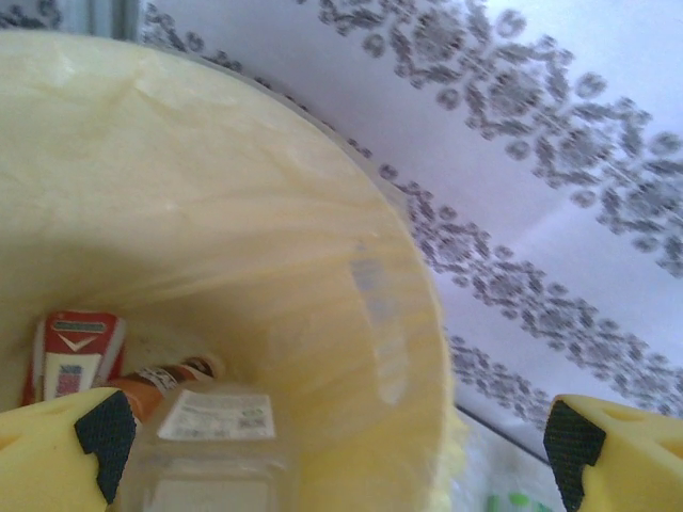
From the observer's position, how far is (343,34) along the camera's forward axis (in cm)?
27.5

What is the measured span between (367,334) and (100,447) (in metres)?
0.16

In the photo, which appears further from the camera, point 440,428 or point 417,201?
point 417,201

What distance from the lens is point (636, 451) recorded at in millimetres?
67

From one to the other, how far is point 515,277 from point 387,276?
0.652ft

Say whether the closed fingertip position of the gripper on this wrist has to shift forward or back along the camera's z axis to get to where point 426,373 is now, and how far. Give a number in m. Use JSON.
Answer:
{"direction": "forward", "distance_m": 0.096}

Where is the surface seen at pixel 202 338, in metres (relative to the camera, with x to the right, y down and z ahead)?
(-0.122, 0.073, 0.388)

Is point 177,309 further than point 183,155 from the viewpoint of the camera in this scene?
Yes

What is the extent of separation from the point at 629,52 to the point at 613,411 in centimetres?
23.0

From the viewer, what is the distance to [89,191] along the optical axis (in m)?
0.25

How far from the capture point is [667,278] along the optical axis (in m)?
0.31

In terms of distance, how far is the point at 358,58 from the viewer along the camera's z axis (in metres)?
0.28

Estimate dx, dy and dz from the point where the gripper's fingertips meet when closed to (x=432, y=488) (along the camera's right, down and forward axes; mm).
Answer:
(36, 51, 62)

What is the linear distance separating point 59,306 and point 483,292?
1.218 ft

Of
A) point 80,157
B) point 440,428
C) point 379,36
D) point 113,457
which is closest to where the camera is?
point 113,457

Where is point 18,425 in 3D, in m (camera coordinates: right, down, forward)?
(-0.055, 0.029, 0.072)

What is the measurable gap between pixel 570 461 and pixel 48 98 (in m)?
0.24

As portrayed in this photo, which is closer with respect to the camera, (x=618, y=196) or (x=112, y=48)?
(x=112, y=48)

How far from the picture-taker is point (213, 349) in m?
0.39

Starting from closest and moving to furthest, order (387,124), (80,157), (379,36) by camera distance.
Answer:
(80,157) → (379,36) → (387,124)

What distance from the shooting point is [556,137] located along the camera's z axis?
0.890 ft

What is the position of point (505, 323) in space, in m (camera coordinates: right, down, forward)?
(0.171, 0.064, 0.418)

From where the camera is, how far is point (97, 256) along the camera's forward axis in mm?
299

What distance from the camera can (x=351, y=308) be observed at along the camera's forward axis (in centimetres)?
24.2

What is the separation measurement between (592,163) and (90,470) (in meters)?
0.31

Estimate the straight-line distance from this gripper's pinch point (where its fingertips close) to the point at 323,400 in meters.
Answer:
0.17

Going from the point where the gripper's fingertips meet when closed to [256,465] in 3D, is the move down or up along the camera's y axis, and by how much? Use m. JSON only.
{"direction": "down", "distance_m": 0.067}
